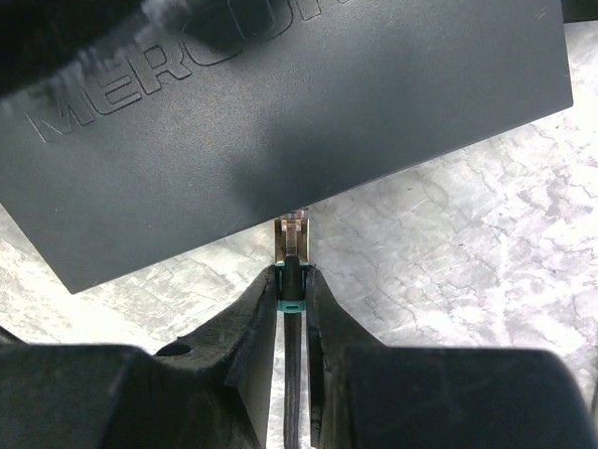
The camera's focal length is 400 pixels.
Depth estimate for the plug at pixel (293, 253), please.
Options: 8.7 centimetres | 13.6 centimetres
13.6 centimetres
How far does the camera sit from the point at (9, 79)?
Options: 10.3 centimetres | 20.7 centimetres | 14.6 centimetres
10.3 centimetres
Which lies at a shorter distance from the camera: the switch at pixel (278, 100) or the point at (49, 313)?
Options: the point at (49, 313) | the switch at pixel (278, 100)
the switch at pixel (278, 100)
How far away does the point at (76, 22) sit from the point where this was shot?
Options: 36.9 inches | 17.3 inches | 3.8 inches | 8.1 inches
3.8 inches
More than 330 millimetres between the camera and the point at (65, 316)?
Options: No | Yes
No
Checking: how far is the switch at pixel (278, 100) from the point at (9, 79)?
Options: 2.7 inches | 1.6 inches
2.7 inches
